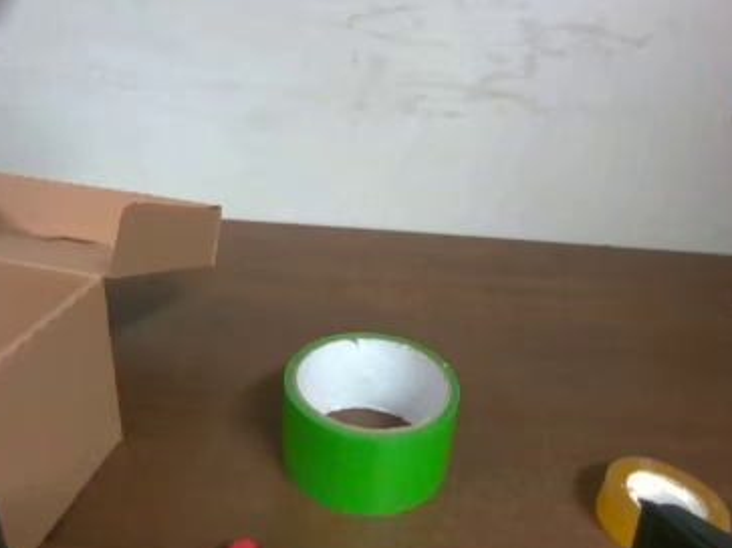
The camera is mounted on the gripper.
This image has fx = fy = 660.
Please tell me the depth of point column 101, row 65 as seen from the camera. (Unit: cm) 56.6 centimetres
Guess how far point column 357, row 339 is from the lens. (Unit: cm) 36.5 centimetres
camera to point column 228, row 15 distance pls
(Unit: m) 0.551 metres
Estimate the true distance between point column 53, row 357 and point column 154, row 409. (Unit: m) 0.109 metres
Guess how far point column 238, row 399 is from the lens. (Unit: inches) 15.2 inches
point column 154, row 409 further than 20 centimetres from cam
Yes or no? yes
